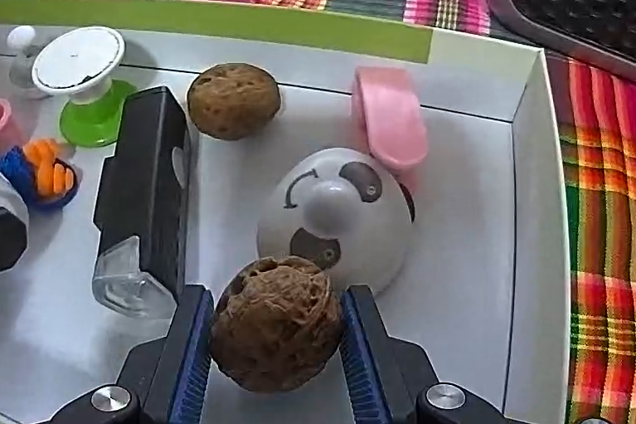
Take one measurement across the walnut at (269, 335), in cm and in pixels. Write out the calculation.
Real span ~ 3.2 cm
Opposite edges: (235, 382), (320, 267)
Span in the image = sqrt((320 - 235)**2 + (382 - 267)**2) = 143 px
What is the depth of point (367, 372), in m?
0.086
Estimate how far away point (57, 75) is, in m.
0.156
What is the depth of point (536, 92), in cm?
14.2
